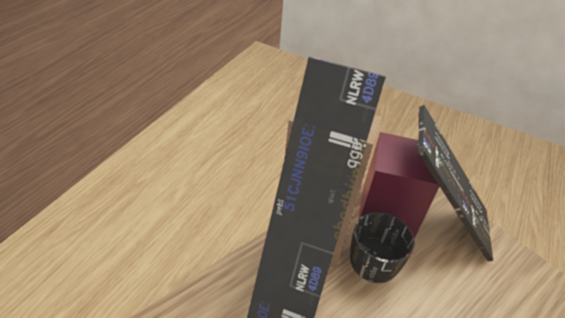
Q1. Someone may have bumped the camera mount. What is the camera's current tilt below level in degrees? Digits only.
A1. 44

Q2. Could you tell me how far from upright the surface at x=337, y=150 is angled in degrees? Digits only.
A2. 26

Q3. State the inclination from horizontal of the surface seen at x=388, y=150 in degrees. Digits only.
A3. 0

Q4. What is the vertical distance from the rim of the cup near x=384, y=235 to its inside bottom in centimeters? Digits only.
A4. 4.1

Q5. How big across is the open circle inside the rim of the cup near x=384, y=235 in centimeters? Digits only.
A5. 5.6

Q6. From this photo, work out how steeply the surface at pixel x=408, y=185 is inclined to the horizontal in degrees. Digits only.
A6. 90

